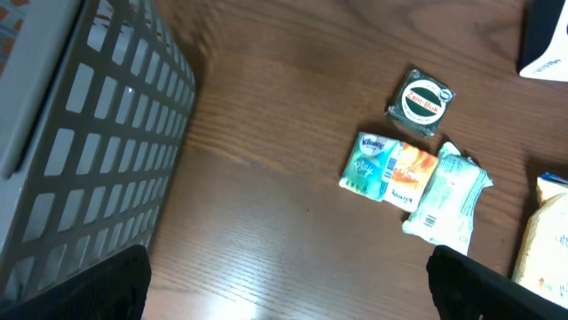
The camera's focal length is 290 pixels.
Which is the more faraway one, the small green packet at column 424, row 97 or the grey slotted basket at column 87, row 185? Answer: The small green packet, by depth.
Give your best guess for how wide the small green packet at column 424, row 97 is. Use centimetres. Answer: My estimate is 6.2 cm.
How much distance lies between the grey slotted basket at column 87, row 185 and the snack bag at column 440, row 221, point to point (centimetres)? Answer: About 36.0 cm apart.
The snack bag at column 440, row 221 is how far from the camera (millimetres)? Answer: 347 mm from the camera.
